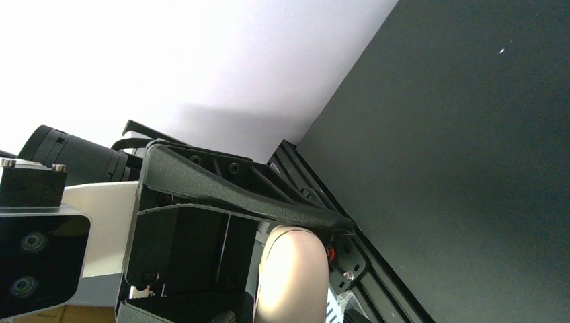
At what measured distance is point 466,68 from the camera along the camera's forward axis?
409mm

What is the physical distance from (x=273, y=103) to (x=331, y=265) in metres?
0.378

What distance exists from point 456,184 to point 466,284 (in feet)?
0.385

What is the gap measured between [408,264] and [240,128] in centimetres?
46.4

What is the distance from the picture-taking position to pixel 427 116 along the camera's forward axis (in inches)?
16.92

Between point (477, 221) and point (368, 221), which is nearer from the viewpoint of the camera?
point (477, 221)

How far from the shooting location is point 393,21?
576 mm

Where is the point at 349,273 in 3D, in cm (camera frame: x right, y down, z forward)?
(9.8, 15.9, 41.7)

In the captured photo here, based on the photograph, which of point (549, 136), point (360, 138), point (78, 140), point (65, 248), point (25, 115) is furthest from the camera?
point (25, 115)

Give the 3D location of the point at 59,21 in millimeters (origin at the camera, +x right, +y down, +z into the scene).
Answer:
(-381, -242, 494)

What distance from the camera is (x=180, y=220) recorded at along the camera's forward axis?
14.3 centimetres

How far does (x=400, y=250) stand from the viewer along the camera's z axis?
384mm

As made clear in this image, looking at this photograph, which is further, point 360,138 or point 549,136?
point 360,138

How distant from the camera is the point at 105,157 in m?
0.206

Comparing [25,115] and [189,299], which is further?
[25,115]

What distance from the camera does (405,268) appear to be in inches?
14.52

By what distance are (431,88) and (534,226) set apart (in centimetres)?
23.8

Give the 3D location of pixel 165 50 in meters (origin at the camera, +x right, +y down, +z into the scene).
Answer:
(-0.224, -0.217, 0.558)

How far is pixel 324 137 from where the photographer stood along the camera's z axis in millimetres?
614

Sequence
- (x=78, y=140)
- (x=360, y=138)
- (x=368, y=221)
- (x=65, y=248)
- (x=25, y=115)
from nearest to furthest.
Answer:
(x=65, y=248) < (x=78, y=140) < (x=368, y=221) < (x=360, y=138) < (x=25, y=115)

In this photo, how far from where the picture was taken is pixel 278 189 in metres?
0.156

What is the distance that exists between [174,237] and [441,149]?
371mm
